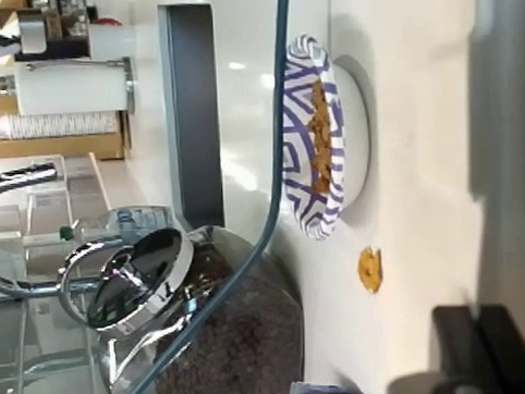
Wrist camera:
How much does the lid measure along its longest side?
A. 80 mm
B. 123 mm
B
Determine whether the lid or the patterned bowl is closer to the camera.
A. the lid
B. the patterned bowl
B
